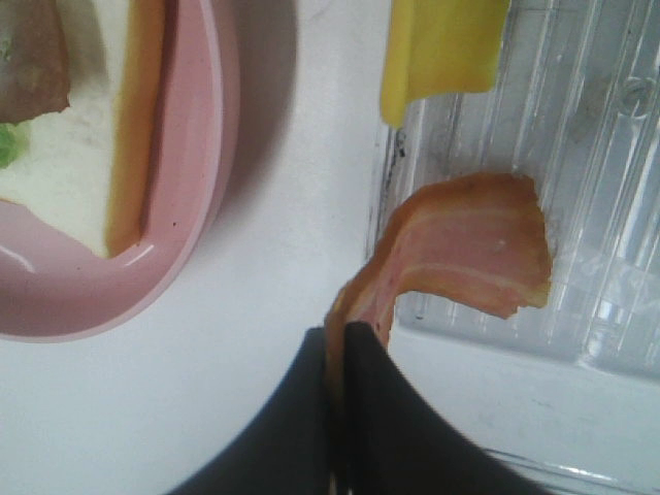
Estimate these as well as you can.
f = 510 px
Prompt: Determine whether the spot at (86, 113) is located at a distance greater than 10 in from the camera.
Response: no

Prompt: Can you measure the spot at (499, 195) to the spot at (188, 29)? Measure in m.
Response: Straight line: 0.113 m.

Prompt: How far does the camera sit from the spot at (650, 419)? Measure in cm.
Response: Looks like 18.7 cm.

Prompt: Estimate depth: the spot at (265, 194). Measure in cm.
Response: 19.2 cm from the camera.

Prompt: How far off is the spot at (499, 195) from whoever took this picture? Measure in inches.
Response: 6.5 in.

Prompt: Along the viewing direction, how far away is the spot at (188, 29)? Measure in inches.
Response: Maybe 6.6 in.

